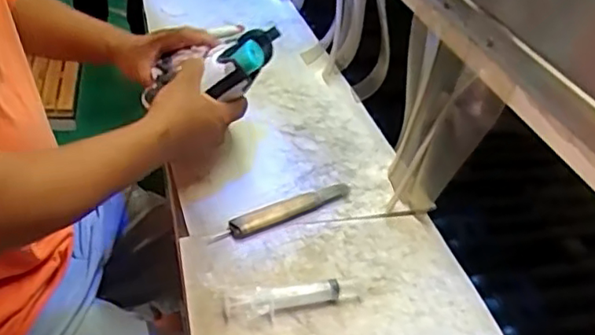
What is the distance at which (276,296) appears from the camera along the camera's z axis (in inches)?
23.15

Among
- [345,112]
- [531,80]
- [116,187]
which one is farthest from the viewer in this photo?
[345,112]

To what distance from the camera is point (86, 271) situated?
2.616 ft

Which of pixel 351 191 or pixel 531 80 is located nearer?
pixel 531 80

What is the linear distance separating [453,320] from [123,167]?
0.361 m

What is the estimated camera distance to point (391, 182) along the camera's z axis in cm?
79.9

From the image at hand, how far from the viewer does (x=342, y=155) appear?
2.756 feet

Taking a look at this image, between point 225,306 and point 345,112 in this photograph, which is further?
point 345,112

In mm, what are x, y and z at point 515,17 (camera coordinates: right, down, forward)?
(284, -195, 794)

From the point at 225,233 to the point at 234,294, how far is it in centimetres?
10.4

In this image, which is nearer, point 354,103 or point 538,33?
point 538,33

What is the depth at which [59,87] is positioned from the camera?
1.418 meters

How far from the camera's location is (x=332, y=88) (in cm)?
100.7

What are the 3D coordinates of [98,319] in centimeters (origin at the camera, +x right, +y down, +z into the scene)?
(-23.9, 18.3, 73.7)

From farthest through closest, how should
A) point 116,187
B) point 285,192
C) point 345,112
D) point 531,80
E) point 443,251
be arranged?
point 345,112 → point 285,192 → point 443,251 → point 116,187 → point 531,80

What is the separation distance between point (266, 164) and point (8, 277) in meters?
0.326

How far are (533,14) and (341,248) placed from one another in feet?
1.334

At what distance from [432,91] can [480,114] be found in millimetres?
142

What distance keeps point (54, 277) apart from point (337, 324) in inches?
14.27

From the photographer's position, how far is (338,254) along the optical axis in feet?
2.184

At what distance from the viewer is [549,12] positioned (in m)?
0.797

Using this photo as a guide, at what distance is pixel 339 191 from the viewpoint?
0.759m

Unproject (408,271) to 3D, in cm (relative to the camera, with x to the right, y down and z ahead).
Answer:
(12.1, 11.4, 66.1)
